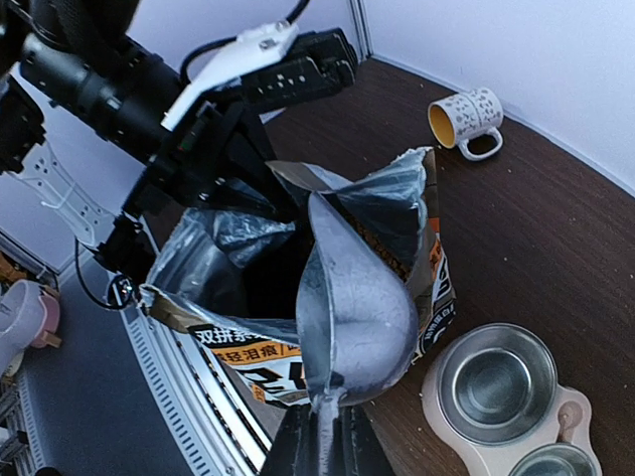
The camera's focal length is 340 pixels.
The surface at (76,436) is how far from the camera in centimetres?
about 43.6 cm
Which is nearest the camera out of the surface at (392,448) and the surface at (340,301)?
the surface at (340,301)
Which one is less deep in the scene, the surface at (280,157) or the surface at (213,366)?
the surface at (213,366)
Can you tell me which is farther away, the surface at (243,157) or the surface at (462,282)?
the surface at (462,282)
Estimate the distance that separates the surface at (280,157) and the surface at (76,436). Report lengths in centimetres.
about 67.6 cm
